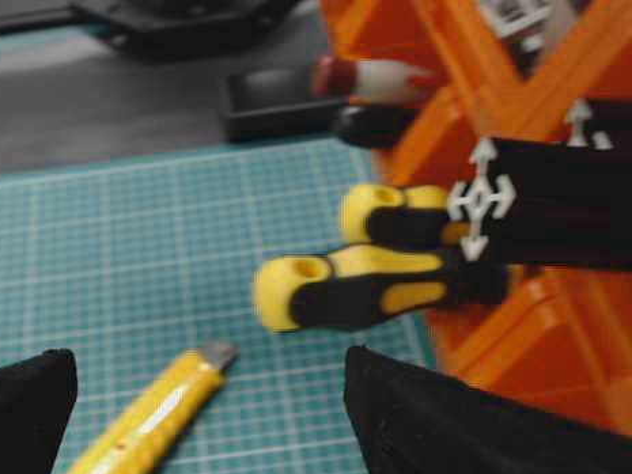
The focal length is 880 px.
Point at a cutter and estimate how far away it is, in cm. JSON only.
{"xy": [144, 438], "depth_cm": 45.9}
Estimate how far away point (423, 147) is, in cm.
35.0
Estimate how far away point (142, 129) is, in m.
0.62
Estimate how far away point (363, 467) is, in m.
0.45
